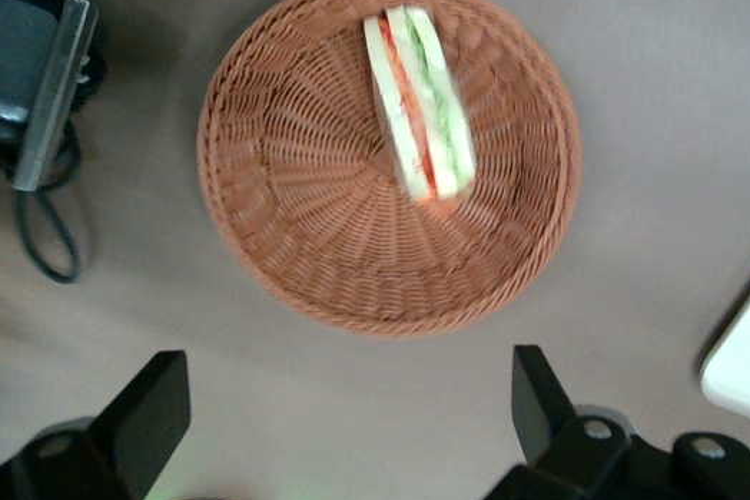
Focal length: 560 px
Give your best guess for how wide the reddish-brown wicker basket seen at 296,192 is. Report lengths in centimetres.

28.8 centimetres.

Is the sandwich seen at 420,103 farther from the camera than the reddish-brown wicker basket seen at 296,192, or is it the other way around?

The reddish-brown wicker basket.

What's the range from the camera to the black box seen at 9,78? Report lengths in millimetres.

401 millimetres.

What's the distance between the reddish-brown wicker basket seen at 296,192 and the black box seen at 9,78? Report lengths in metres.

0.224 metres.

